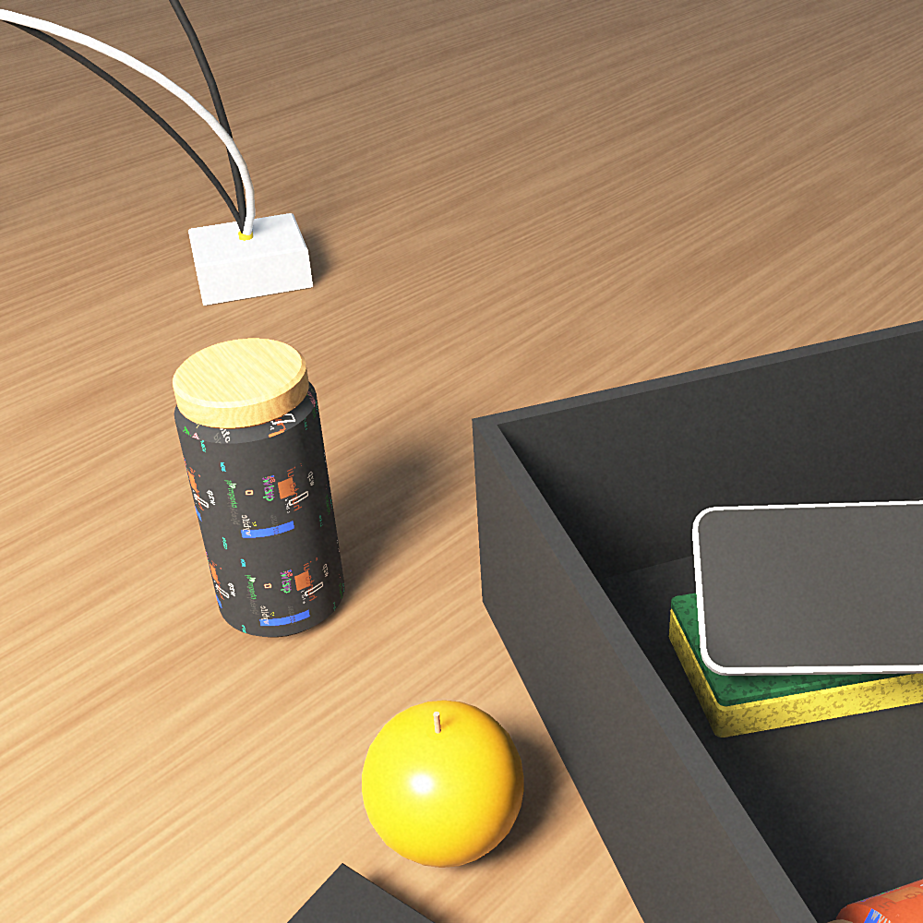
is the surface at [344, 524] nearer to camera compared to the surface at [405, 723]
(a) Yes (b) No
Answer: b
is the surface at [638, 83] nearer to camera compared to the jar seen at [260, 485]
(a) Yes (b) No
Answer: b
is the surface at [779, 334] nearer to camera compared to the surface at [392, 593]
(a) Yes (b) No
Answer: b
